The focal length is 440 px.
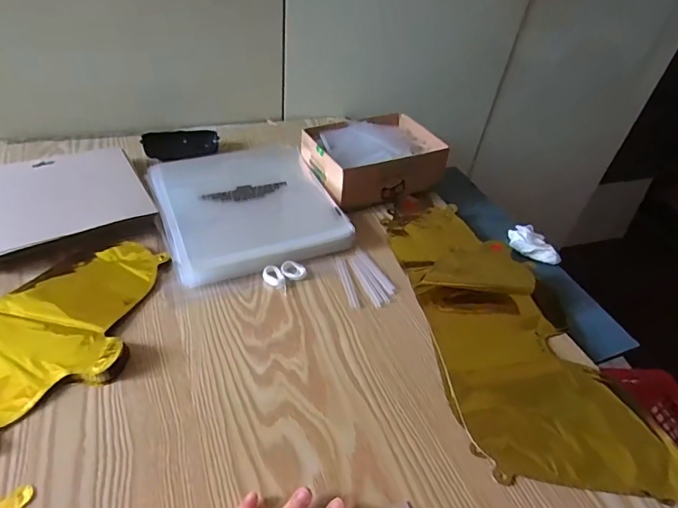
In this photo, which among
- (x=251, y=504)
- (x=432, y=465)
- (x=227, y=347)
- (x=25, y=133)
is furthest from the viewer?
(x=25, y=133)

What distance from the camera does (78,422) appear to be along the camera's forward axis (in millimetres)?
378

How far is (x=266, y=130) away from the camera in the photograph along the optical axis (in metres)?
0.80

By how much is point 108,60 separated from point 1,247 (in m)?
0.35

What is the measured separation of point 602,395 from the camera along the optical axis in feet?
1.44

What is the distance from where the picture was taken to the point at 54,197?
57.7cm

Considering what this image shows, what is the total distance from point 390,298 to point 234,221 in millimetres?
219

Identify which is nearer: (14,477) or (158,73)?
(14,477)

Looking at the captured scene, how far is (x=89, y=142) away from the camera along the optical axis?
0.70 meters

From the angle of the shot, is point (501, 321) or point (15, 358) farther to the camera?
point (501, 321)

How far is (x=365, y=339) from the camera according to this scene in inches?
18.64

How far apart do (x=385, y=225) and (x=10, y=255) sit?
45.5 centimetres

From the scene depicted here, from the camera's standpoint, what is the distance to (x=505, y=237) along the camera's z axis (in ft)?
2.12

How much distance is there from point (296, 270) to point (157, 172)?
0.25 metres

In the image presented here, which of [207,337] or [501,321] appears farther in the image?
[501,321]

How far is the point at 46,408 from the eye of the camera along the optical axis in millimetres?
383

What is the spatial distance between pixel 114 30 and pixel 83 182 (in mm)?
261

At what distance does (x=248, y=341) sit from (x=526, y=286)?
317 millimetres

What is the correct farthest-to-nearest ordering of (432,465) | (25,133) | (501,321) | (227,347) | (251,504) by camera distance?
(25,133)
(501,321)
(227,347)
(432,465)
(251,504)

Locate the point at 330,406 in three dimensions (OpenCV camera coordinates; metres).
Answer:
(-0.008, 0.142, 0.411)

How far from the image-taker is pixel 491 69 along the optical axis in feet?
2.98

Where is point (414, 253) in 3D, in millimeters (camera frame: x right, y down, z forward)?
(99, 0, 581)

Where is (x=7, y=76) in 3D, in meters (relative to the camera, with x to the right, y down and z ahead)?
(-0.485, -0.260, 0.650)
